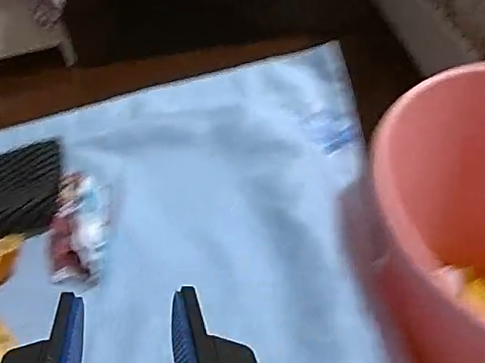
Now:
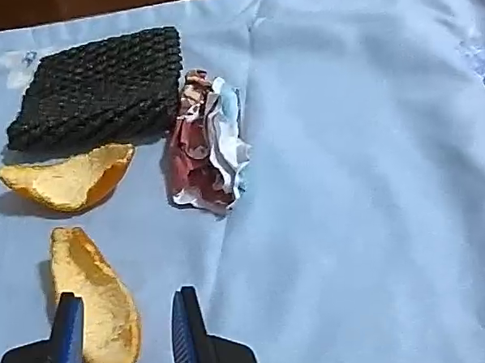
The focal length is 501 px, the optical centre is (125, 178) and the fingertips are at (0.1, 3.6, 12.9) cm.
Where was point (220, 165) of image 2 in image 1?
[79, 248]
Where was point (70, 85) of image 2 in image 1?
out of view
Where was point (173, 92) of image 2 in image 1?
[55, 193]
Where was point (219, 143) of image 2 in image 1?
[79, 231]
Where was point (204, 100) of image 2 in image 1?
[75, 197]
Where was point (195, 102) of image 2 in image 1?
[69, 199]
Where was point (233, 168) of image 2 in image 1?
[88, 249]
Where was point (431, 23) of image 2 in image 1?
[272, 108]
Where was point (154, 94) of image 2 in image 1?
[40, 194]
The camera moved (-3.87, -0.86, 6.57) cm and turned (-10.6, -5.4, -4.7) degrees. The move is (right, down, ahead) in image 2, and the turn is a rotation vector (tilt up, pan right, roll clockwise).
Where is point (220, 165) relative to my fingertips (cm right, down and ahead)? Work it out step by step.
Match in image 1: (79, 248)
Lens distortion: small
Corrected for the turn = (79, 248) rotated by (10.6, 5.4, 4.7) degrees = (125, 153)
Shift in x = 125 - 220 = -95 px
Pixels from centre = 125 - 125 = 0 px
Depth = (focal length * move right - pixels from centre * move ahead) / shift = (501 * (-3.87) - 0 * 6.57) / (-95) = (-1938.87 - 0) / (-95) = -1938.87 / (-95) = 20.4 cm
Right of the camera = (x - centre x) * depth / focal length = (220 - 125) * 20.4 / 501 = 3.9 cm
Down from the camera = (y - centre y) * depth / focal length = (165 - 178) * 20.4 / 501 = -0.5 cm
Offset = (right, down, depth) - fingertips = (3.9, -0.5, 20.4) - (0.1, 3.6, 12.9) = (3.8, -4.1, 7.5) cm
Between the fingers? no
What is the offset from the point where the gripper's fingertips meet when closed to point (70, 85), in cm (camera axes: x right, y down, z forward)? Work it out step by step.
Match in image 1: out of view, so can't triangulate
Depth ~ 29.4 cm
Right of the camera ~ -3.3 cm
Down from the camera ~ -5.6 cm
Offset = (right, down, depth) - fingertips = (-3.3, -5.6, 29.4) - (0.1, 3.6, 12.9) = (-3.4, -9.2, 16.5) cm
Between the fingers? no
